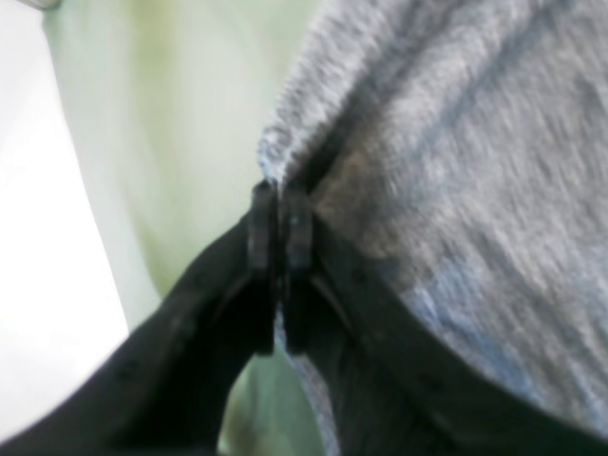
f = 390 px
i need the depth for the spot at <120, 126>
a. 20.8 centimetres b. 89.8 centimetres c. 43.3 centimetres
a

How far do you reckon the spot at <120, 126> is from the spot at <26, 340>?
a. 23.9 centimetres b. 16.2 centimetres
b

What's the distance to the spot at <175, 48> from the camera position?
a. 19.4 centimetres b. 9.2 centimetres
a

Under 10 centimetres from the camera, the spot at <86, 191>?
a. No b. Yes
a

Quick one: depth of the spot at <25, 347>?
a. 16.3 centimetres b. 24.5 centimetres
b

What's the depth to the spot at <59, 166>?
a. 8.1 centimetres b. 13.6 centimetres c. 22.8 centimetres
c

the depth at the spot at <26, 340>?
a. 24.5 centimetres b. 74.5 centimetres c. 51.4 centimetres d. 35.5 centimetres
a

